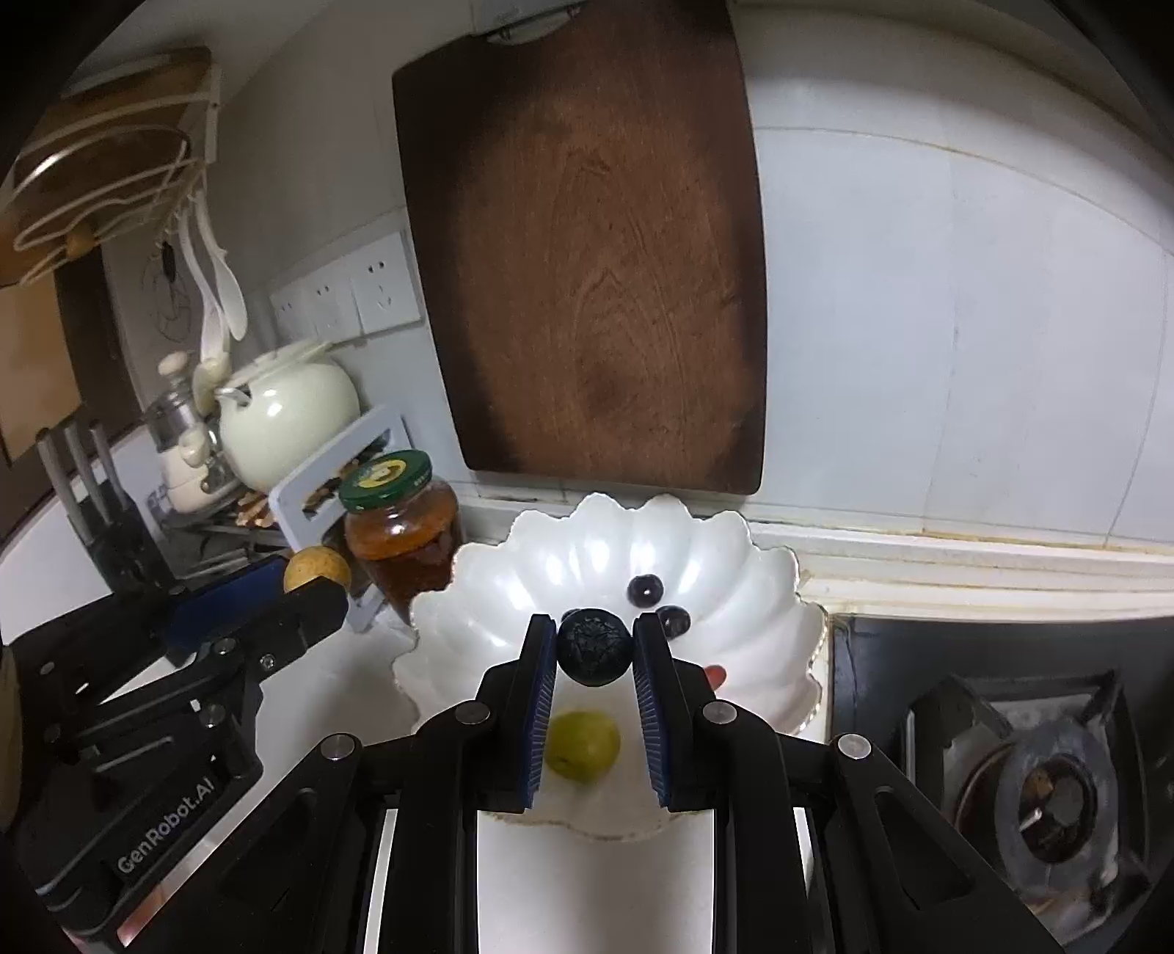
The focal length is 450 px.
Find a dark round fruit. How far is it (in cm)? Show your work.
Position in the image: (594, 646)
Edges: (595, 608), (595, 687)
Apparent size = 687 - 608 = 79 px
True size ~ 2.2 cm
Depth = focal length * true size / apparent size = 450 * 2.2 / 79 = 12.5 cm
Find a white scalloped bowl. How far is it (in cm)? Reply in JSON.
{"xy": [763, 587], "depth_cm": 31.7}
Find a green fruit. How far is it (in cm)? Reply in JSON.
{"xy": [582, 742], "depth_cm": 23.1}
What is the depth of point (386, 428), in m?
0.418
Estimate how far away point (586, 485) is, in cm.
42.0
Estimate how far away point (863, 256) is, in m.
0.228
